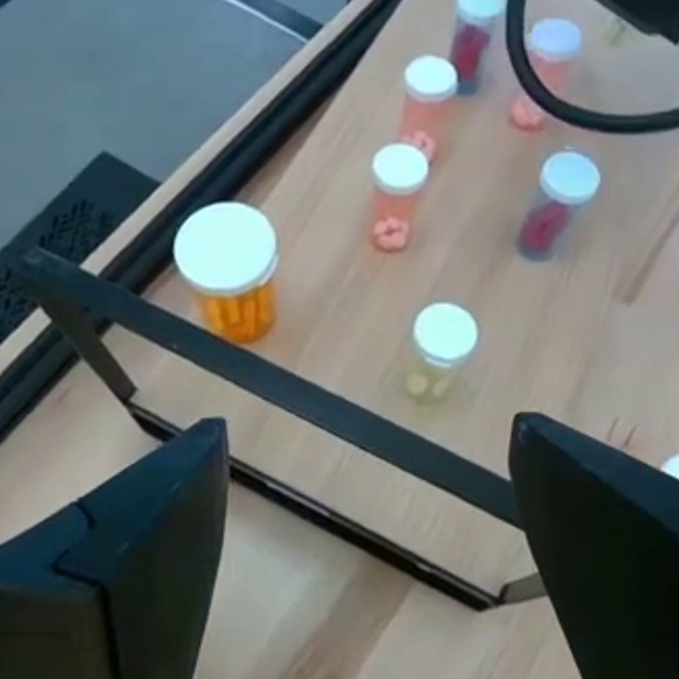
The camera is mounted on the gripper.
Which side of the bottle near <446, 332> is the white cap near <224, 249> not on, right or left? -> right
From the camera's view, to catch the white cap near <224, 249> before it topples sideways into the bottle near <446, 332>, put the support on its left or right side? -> right
